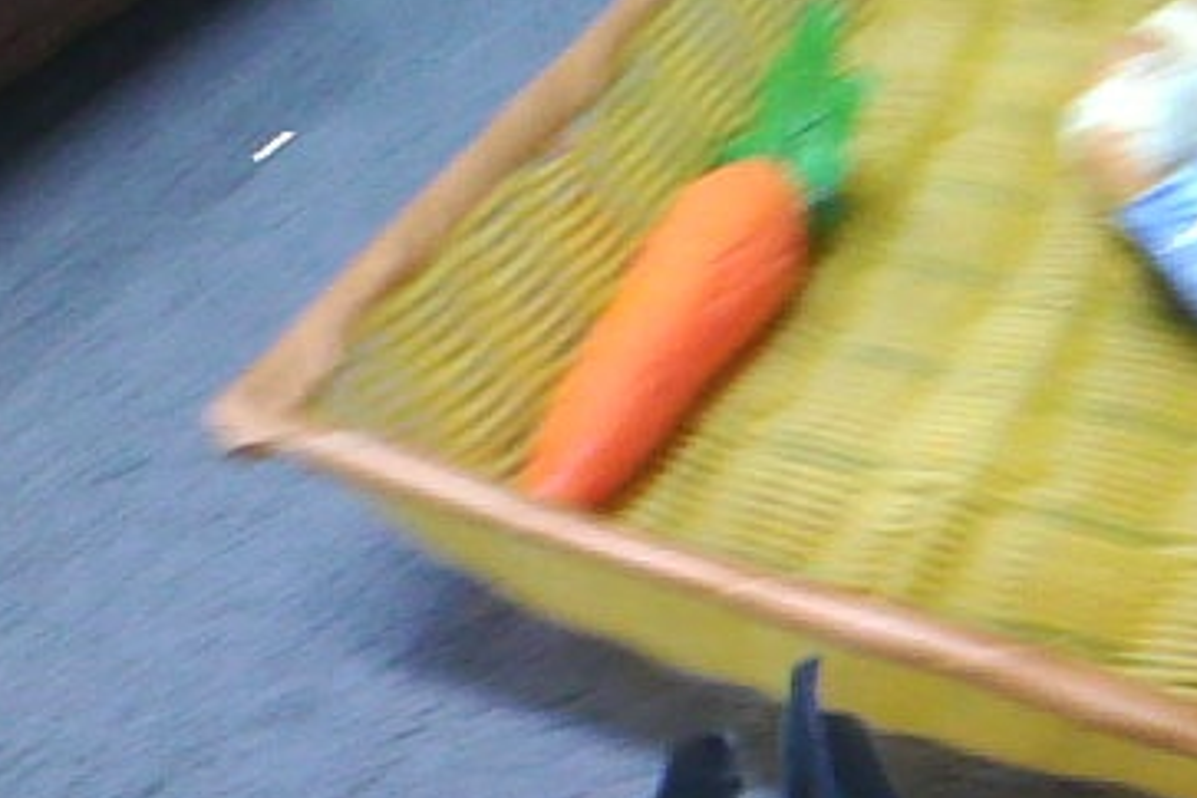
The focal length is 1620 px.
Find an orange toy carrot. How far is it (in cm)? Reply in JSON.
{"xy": [723, 265], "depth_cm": 42.3}
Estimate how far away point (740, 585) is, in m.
0.295
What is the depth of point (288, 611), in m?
0.381
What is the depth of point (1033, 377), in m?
0.444
